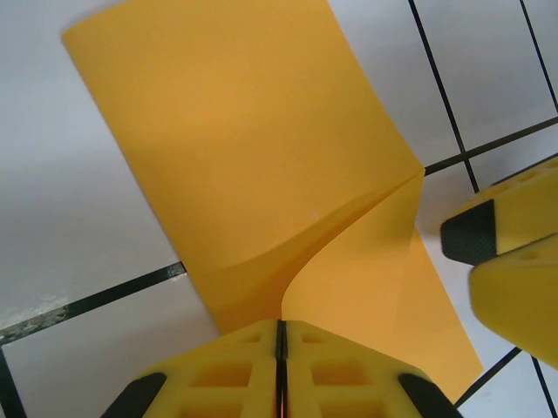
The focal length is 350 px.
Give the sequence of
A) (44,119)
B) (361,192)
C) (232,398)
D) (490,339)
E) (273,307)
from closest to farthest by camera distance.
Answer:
(232,398) < (44,119) < (273,307) < (361,192) < (490,339)

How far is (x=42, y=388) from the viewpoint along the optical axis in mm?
91

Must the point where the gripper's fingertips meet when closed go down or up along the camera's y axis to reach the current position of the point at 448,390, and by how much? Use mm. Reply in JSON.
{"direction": "down", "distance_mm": 44}

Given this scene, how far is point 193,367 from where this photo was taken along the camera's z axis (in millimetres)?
65

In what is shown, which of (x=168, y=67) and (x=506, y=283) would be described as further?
(x=168, y=67)

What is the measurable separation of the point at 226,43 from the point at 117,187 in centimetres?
6.6

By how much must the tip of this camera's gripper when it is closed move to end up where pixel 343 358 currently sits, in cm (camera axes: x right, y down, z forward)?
(1.2, -0.4, -2.4)

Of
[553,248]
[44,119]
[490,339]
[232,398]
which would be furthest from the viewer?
[490,339]

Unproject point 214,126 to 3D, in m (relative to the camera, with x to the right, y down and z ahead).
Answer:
(-0.022, -0.029, 0.120)

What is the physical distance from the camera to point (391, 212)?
0.15 meters

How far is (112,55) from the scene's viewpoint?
4.31 inches

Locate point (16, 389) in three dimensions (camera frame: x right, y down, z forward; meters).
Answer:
(-0.068, 0.047, 0.089)

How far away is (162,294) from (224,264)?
2.1cm

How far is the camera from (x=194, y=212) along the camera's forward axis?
11.3 cm

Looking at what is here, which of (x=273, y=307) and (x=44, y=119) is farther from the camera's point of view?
(x=273, y=307)

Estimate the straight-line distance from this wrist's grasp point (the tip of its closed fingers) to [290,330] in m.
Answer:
0.01

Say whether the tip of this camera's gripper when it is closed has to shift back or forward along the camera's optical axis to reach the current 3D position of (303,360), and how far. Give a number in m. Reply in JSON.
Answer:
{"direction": "back", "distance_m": 0.026}

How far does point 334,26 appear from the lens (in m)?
0.15

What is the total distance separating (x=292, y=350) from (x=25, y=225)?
0.08 m

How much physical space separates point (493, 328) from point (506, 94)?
0.17 meters

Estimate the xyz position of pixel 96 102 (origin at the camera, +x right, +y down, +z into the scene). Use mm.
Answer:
(-56, -34, 106)

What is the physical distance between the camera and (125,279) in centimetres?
10.3

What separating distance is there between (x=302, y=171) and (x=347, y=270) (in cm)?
4.2

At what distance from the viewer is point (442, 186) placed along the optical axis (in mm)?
164

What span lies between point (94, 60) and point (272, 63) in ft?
0.20

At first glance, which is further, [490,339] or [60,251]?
[490,339]

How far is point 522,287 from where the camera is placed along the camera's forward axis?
7.6cm
